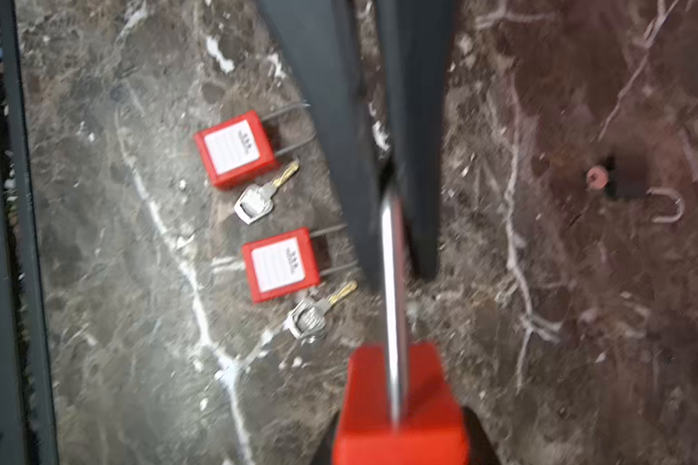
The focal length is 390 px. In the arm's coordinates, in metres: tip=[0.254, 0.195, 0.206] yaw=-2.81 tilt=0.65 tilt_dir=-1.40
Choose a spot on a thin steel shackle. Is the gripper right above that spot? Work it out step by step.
Thin steel shackle: pixel (392, 304)
Where the gripper would land: (394, 427)
Error right in the image ≈ -0.004 m
Error up in the image ≈ 0.029 m
Image right, in the arm's axes = (cos(yaw), sin(yaw)) = (cos(-2.81), sin(-2.81)) = (-0.946, -0.326)
Image up, in the arm's axes = (-sin(yaw), cos(yaw)) = (0.326, -0.946)
Move = error right × image right + error up × image up = -0.004 × (-0.946, -0.326) + 0.029 × (0.326, -0.946) = (0.013, -0.026) m
Target = tip + move = (0.254, 0.195) + (0.013, -0.026) = (0.267, 0.169) m
Length of the move = √(0.013² + (-0.026)²) = 0.029 m
Lined up (within 0.02 m)? 0.029 ≥ 0.02, so no
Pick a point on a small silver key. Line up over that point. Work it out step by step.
Small silver key: pixel (256, 200)
Where the gripper would land: (394, 427)
Error right in the image ≈ -0.079 m
Error up in the image ≈ 0.086 m
Image right, in the arm's axes = (cos(yaw), sin(yaw)) = (cos(-2.81), sin(-2.81)) = (-0.946, -0.326)
Image up, in the arm's axes = (-sin(yaw), cos(yaw)) = (0.326, -0.946)
Move = error right × image right + error up × image up = -0.079 × (-0.946, -0.326) + 0.086 × (0.326, -0.946) = (0.103, -0.056) m
Target = tip + move = (0.254, 0.195) + (0.103, -0.056) = (0.357, 0.139) m
Length of the move = √(0.103² + (-0.056)²) = 0.117 m
Lined up before moving (within 0.02 m)? 0.117 ≥ 0.02, so no
